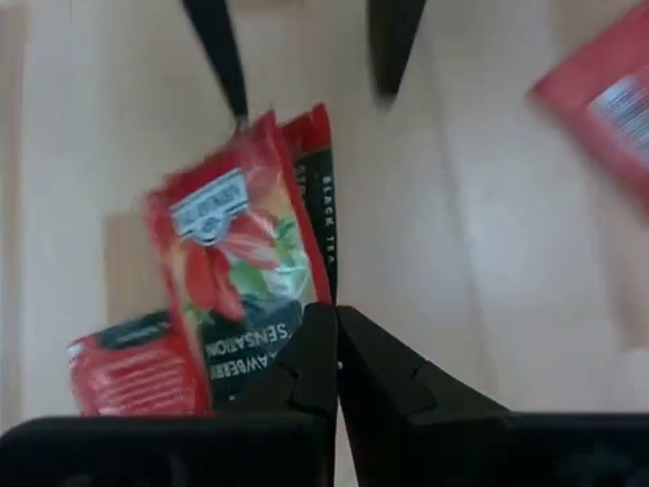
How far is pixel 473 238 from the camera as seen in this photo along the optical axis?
15.8 cm

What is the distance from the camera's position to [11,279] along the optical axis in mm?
160

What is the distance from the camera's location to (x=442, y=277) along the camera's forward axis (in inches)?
6.16

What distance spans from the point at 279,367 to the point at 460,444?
3.5cm

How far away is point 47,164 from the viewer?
6.59 inches

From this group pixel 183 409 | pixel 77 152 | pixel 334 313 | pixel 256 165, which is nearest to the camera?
pixel 334 313

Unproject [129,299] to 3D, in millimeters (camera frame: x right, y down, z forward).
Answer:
(-73, 21, 158)

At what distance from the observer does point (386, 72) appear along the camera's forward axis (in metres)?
0.124

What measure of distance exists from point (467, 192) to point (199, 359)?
108 millimetres

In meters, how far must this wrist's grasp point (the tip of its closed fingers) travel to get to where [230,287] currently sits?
0.034

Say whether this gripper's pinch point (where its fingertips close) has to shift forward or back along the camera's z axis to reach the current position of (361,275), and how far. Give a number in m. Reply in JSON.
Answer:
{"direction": "forward", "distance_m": 0.048}

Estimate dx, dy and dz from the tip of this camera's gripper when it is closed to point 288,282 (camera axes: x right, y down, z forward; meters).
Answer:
(-0.012, -0.009, 0.009)

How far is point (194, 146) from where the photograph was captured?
6.57 inches

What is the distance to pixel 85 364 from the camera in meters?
0.154

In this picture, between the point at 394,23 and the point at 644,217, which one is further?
the point at 644,217

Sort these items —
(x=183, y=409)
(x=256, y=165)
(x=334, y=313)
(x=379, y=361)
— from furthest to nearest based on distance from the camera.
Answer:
1. (x=183, y=409)
2. (x=256, y=165)
3. (x=334, y=313)
4. (x=379, y=361)

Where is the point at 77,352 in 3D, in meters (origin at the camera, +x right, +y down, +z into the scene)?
(-0.091, 0.040, 0.155)

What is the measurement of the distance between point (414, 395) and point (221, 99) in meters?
0.142

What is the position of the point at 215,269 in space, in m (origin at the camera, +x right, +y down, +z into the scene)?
(-0.032, 0.008, 0.128)

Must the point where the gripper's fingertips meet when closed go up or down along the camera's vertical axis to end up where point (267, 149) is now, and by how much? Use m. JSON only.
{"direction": "up", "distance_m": 0.045}

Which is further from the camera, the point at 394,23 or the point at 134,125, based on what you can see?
the point at 134,125

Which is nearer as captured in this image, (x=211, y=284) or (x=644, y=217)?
(x=211, y=284)

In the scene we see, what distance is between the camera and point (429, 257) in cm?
15.8

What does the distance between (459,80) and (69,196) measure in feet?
0.513

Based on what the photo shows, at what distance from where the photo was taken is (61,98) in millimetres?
172

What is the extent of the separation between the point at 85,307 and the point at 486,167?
0.513 ft

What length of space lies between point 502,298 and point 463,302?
0.013 metres
